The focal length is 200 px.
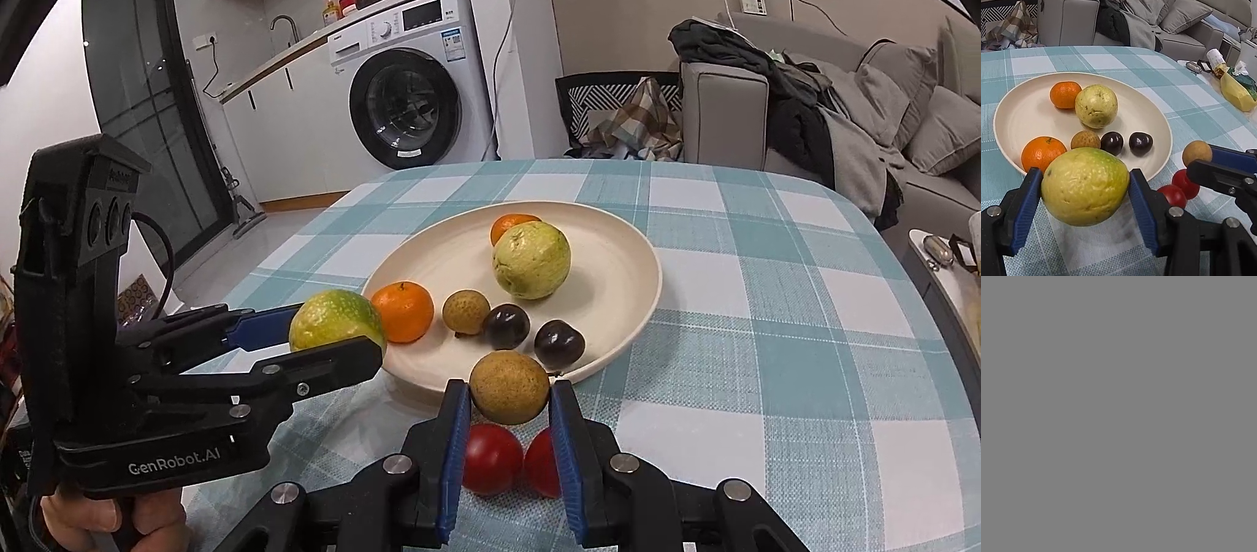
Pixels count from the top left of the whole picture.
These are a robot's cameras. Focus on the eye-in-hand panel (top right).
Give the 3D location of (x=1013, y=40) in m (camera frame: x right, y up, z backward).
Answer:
(-0.728, 0.684, -1.154)

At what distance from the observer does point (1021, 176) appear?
169 millimetres

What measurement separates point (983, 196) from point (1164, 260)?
16.4cm

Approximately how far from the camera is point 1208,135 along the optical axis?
0.29 meters

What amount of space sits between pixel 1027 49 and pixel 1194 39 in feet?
4.87

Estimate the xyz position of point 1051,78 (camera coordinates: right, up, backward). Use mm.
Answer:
(-92, 82, -259)

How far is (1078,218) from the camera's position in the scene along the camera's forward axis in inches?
3.84

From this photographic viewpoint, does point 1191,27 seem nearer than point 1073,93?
No

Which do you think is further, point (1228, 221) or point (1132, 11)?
point (1132, 11)

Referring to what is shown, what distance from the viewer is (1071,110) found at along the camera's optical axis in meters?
0.25

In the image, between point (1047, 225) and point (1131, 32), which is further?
point (1131, 32)

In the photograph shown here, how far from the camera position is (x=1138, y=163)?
21.3 centimetres

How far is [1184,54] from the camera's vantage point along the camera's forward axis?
1304 millimetres

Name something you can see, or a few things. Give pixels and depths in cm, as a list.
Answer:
- cream plate (1025,111): 22.3 cm
- yellow bag (1238,91): 58.7 cm
- large yellow-green guava (1086,186): 9.7 cm
- pale guava (1096,107): 20.2 cm
- longan (1086,139): 18.3 cm
- grey sofa (1068,18): 78.7 cm

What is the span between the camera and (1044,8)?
1.00m

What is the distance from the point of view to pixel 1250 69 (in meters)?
0.70

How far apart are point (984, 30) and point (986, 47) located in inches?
5.57

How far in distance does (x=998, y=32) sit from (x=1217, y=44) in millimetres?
1737
